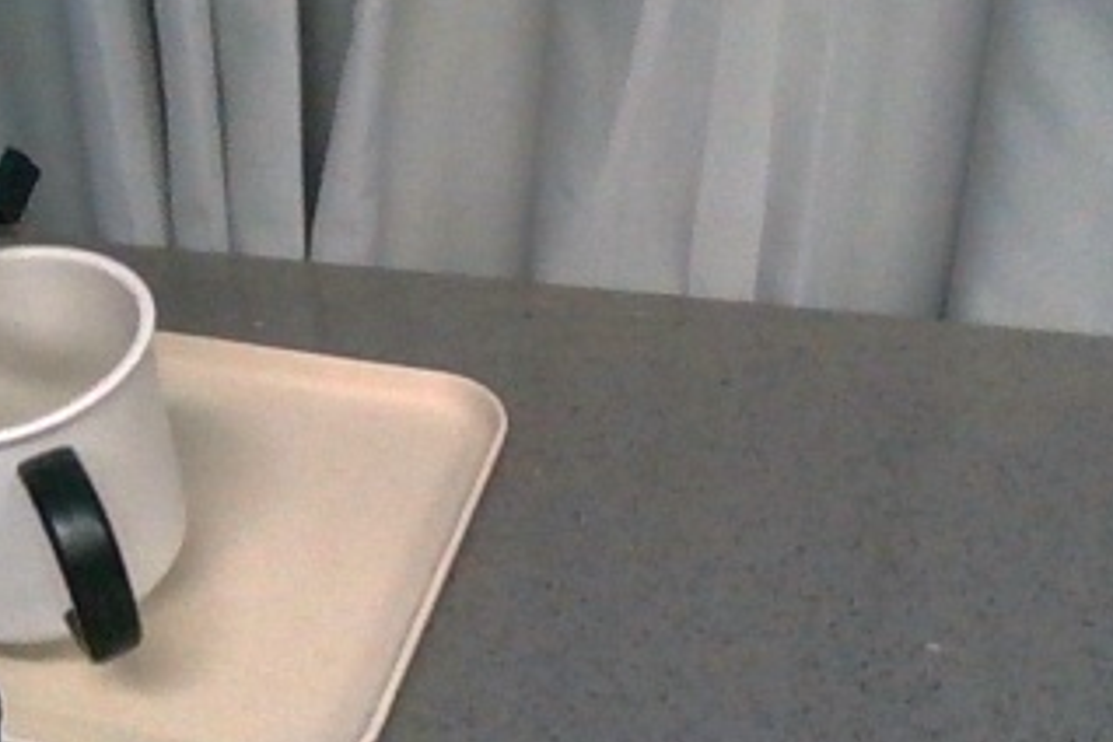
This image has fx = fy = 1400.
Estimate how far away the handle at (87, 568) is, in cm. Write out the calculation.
Physical size ≈ 6.3 cm
Endpoints: (49, 451), (117, 657)
Size in pixels = √((117 - 49)² + (657 - 451)²) = 217 px
Depth = focal length · physical size / size in pixels = 1400 · 6.3 / 217 = 40.6 cm
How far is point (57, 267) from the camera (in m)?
0.46
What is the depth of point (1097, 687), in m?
0.44
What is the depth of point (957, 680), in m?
0.44
